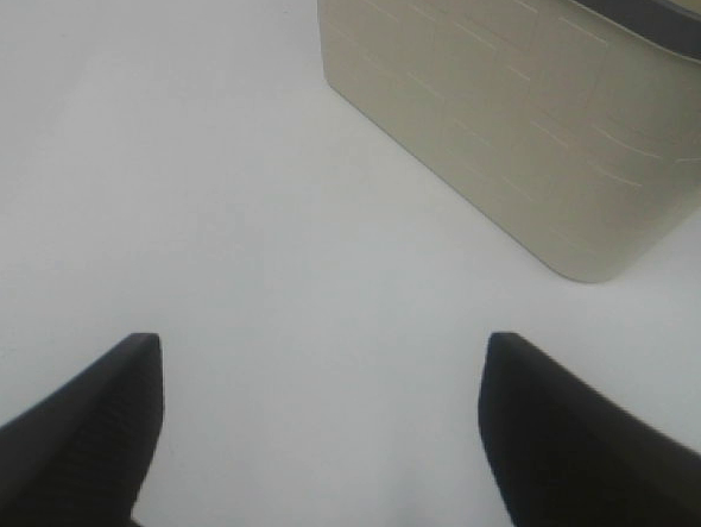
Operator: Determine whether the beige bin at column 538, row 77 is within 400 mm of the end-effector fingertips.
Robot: yes
